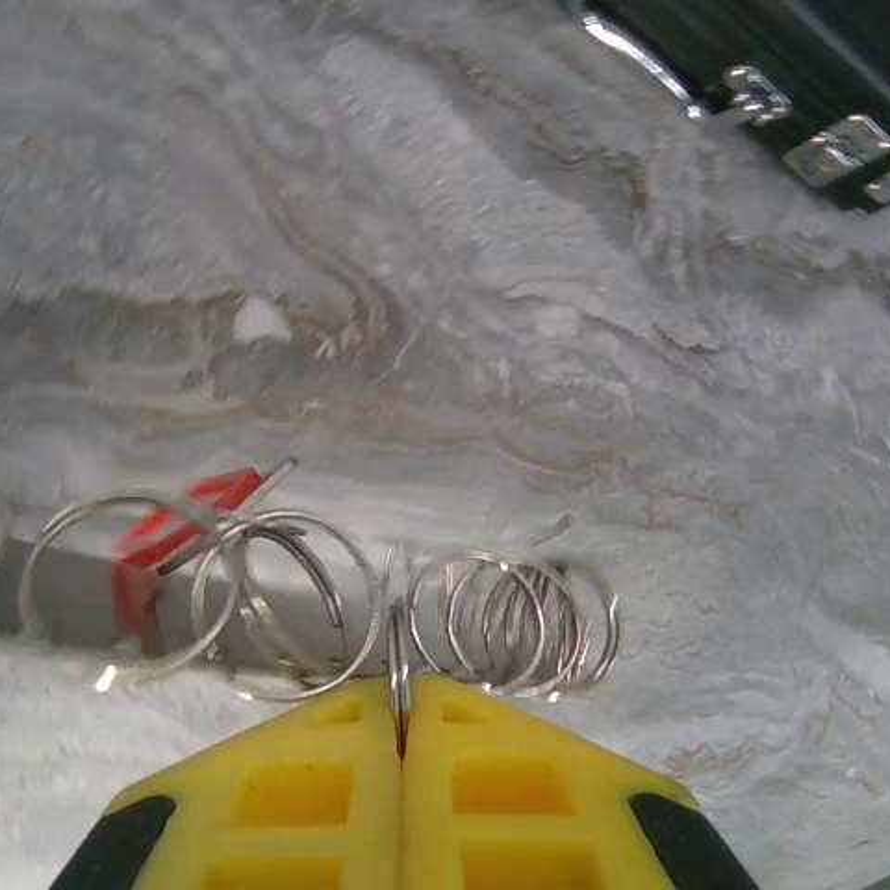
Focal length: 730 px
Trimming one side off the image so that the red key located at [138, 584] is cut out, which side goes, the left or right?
left
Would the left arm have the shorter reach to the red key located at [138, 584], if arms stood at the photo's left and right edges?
yes
